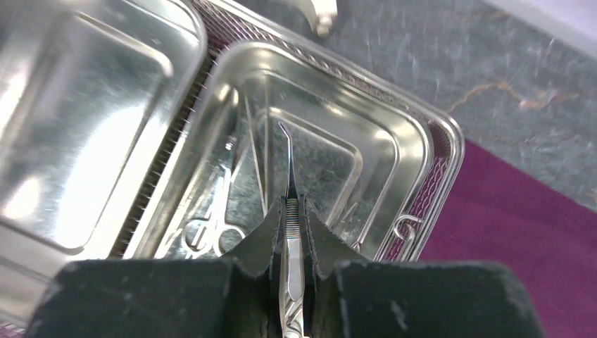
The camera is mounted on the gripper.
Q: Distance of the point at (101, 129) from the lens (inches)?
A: 9.3 inches
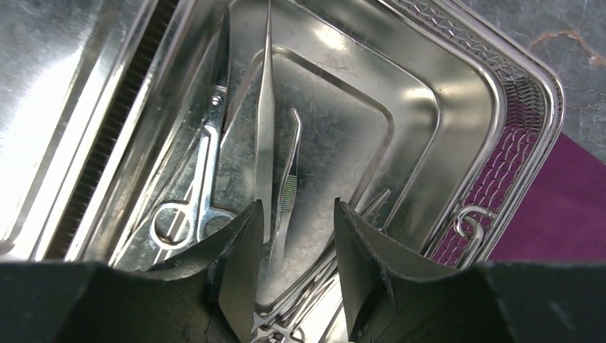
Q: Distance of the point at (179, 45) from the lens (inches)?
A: 4.9 inches
